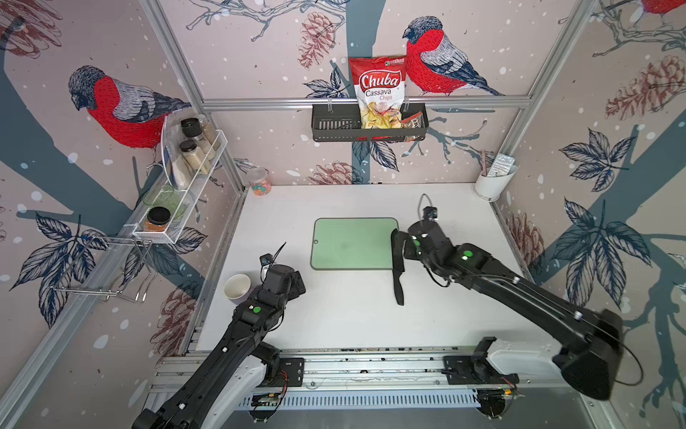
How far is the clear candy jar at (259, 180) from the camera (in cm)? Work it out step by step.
Real span ≈ 13.5 cm
Edge pixels: (256, 166), (262, 195)
Span in pixels = √((262 − 256)² + (195 − 166)²) = 30 px
Focal length ≈ 260 px
Depth = focal length × real span ÷ span in pixels = 260 × 13.5 ÷ 30 = 117.0 cm
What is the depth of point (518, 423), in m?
0.68
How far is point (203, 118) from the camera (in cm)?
85.2
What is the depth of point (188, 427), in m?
0.40
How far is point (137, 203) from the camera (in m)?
0.70
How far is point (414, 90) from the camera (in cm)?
93.5
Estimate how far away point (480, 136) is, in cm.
110.6
